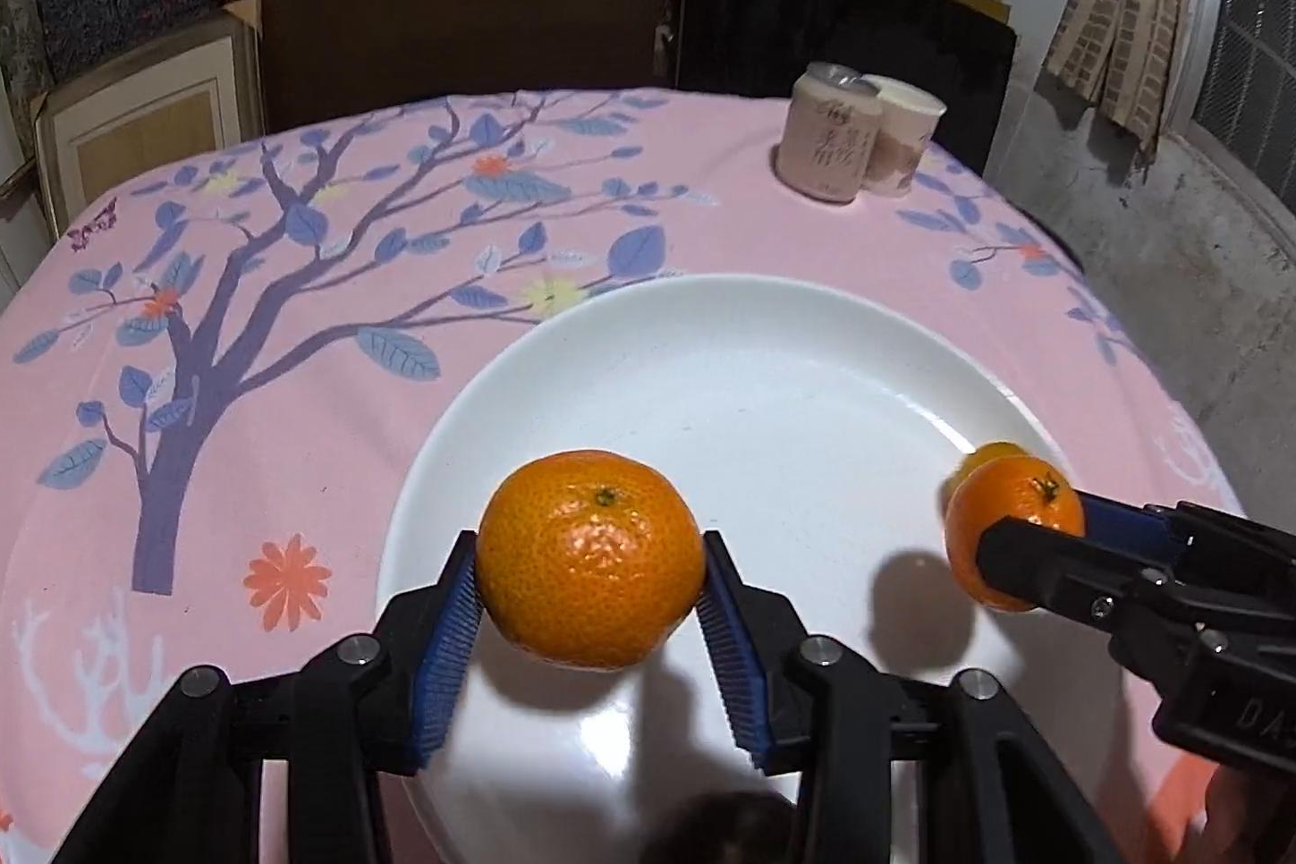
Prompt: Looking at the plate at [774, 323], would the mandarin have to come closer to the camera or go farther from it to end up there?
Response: Farther

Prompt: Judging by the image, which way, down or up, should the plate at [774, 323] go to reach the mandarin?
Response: Down

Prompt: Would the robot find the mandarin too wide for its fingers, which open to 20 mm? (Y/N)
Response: Y

